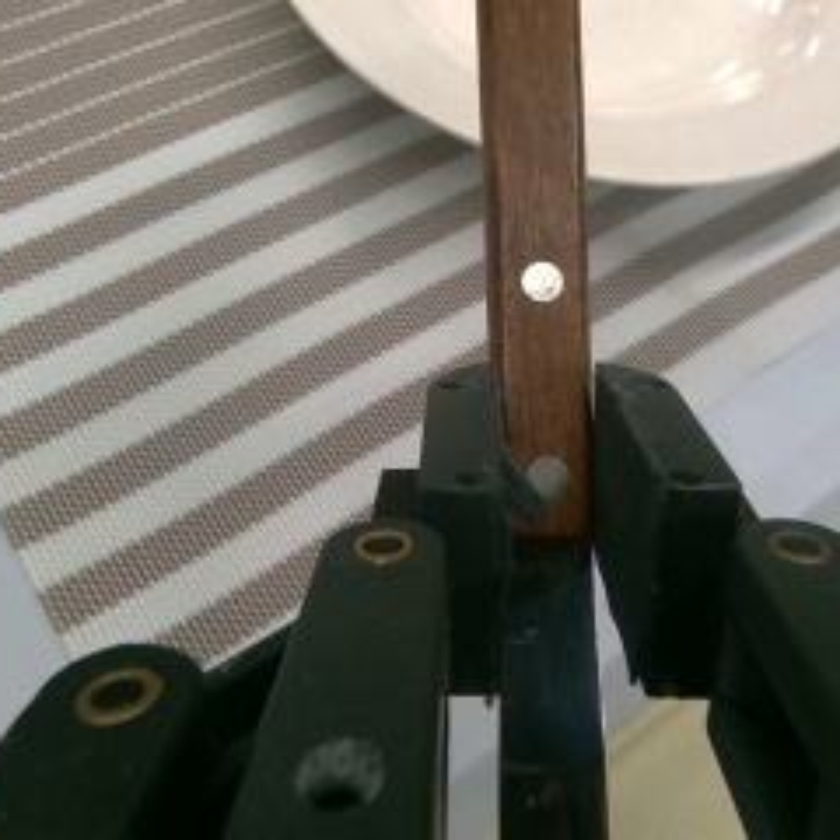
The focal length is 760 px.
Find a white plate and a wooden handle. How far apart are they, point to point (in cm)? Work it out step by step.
White plate: at (733, 85), depth ≈ 23.8 cm
Wooden handle: at (537, 376), depth ≈ 10.0 cm
Difference in the image plane ≈ 12.4 cm
Depth difference = 23.8 - 10.0 = 13.8 cm
Distance = √(difference in the image plane² + depth difference²) = √(12.4² + 13.8²) = 18.6 cm
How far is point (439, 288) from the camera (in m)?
0.216
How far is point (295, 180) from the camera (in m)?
0.223
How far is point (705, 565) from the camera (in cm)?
7.8
